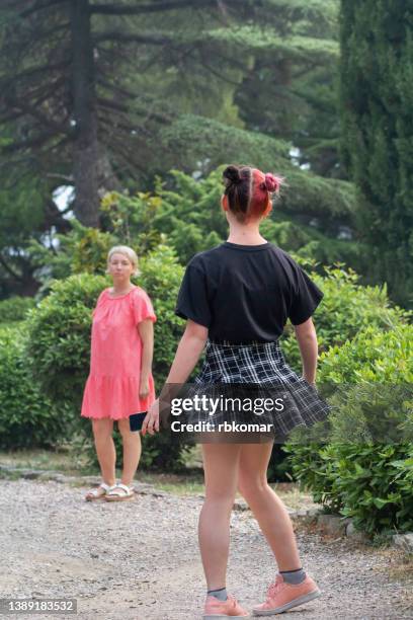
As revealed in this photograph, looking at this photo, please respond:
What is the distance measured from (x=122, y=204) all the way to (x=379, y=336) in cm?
1300

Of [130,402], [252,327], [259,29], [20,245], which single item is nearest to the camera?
[252,327]

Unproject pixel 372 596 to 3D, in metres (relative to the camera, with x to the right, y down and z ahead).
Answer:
(0.72, 1.24, 7.15)

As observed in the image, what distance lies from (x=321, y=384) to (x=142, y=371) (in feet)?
9.23

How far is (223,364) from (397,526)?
2402 millimetres

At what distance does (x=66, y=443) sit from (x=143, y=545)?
9.32 meters

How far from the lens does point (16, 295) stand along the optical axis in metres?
39.2

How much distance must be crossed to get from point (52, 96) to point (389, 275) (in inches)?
463

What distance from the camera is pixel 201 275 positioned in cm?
621

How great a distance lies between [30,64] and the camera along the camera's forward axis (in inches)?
1268

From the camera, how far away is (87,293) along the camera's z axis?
1426 cm

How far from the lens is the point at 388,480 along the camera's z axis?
26.2 feet

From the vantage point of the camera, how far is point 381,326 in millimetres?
14335

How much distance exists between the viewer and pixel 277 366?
6435 millimetres

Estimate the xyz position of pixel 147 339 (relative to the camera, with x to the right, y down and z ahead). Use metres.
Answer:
(-0.42, 0.21, 11.73)

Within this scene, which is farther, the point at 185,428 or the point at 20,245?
the point at 20,245

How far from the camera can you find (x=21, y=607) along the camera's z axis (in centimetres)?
709

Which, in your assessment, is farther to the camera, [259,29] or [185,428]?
[259,29]

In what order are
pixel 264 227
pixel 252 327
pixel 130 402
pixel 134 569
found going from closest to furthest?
pixel 252 327
pixel 134 569
pixel 130 402
pixel 264 227

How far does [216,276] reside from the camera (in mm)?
6218

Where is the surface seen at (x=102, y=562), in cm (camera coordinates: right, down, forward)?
(-56, 136, 893)

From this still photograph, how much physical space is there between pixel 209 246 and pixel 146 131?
10.3 meters

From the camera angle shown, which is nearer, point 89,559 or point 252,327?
point 252,327
